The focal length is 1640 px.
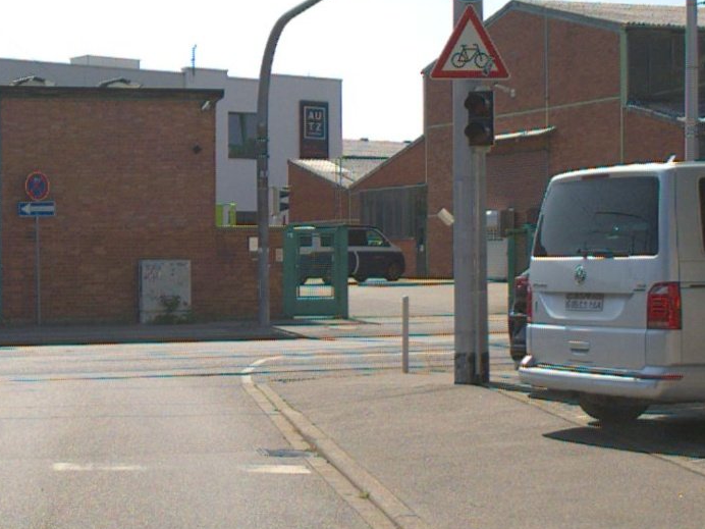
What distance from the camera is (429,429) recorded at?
13.7 m

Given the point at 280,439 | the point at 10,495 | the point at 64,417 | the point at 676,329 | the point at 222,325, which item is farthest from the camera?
the point at 222,325

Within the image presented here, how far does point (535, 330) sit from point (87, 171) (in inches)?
972

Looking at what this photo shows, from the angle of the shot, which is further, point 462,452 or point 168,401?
point 168,401

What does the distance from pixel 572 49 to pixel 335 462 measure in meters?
41.0

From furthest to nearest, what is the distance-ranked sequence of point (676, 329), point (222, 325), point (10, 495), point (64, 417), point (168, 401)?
point (222, 325) → point (168, 401) → point (64, 417) → point (676, 329) → point (10, 495)

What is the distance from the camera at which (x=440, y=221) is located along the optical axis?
5985cm

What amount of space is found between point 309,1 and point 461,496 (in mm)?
23985

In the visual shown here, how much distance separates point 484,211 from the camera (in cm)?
5663

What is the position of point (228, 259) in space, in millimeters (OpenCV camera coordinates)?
(-2830, -118, 37710)

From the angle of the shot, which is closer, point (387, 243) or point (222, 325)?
point (222, 325)

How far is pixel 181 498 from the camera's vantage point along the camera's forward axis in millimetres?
10462

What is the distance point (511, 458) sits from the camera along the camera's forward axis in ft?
38.9

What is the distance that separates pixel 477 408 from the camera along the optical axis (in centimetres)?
1498

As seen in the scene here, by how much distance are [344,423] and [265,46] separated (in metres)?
21.7

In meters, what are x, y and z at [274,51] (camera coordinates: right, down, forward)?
(-1.70, -4.40, 35.78)

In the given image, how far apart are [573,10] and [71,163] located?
21.4 m

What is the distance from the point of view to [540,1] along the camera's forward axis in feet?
182

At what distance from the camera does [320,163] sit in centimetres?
7159

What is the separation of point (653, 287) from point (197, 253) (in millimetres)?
26191

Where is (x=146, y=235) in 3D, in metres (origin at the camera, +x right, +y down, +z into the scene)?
(-4.67, -0.61, 37.04)

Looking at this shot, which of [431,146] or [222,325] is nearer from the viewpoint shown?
[222,325]

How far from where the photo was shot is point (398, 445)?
42.0 feet
